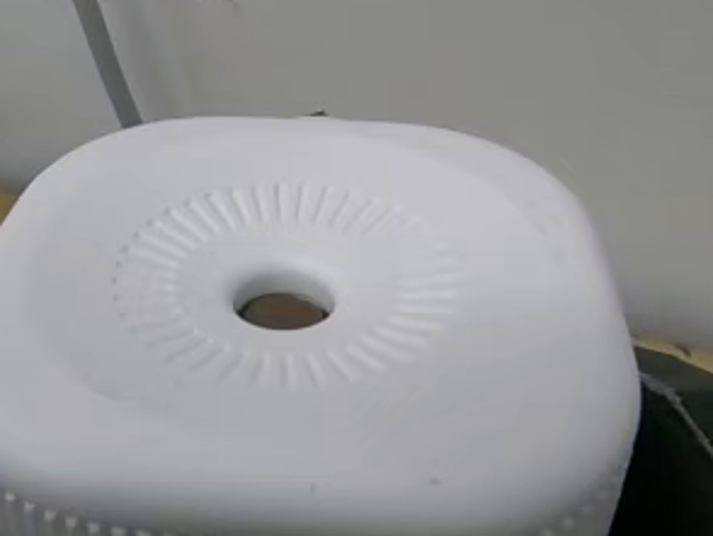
Prompt: For my depth test, please say which of the point at (318, 154) and the point at (711, 483) is the farther object.
Response: point at (318, 154)

Prompt: For my depth test, please say which of the white heater at (287, 420) and the point at (90, 190) is the farther object.
Response: point at (90, 190)

Prompt: For my depth test, please say which of the point at (398, 331) and the point at (343, 146) is the farther object.
Response: point at (343, 146)

Prompt: Say the depth of the point at (583, 435). Give it in cm. Round it. Number only.
Response: 7

Prompt: Length of the straight line joining the white heater at (287, 420) and the point at (461, 284) in cm? Round it. Number only.
Response: 2

